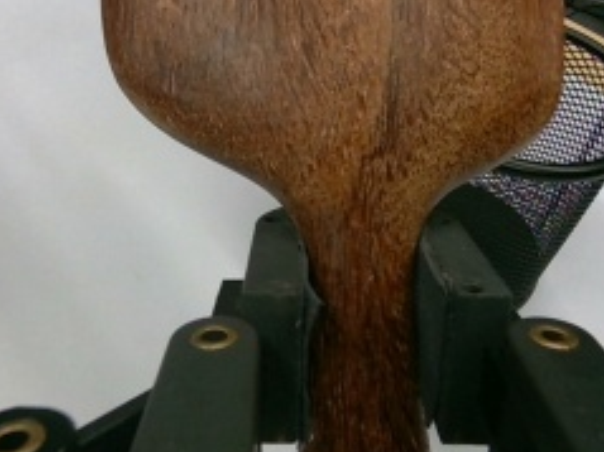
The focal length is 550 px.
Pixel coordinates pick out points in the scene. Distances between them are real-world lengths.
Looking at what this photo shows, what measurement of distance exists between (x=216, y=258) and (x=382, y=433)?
0.182m

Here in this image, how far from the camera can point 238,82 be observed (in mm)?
85

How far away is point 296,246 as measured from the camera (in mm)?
88

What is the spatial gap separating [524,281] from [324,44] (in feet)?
0.560

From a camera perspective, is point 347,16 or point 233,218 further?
point 233,218

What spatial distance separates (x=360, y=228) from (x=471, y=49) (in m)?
0.033

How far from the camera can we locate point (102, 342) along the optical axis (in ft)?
0.737

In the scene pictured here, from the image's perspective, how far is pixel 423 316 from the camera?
0.080 meters

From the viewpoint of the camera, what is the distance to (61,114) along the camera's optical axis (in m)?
0.310

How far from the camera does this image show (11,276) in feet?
0.794

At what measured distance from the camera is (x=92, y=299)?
23.7cm

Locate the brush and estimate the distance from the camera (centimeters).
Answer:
(329, 69), 8.4 centimeters

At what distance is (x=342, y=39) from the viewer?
8.3 cm

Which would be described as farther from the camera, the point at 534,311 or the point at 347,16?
the point at 534,311

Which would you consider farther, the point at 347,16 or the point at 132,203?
the point at 132,203

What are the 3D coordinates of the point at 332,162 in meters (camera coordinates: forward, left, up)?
(0.085, -0.005, 0.010)

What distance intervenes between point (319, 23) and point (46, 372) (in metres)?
0.189

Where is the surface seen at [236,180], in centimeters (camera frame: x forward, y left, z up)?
(28.4, 3.4, 2.4)
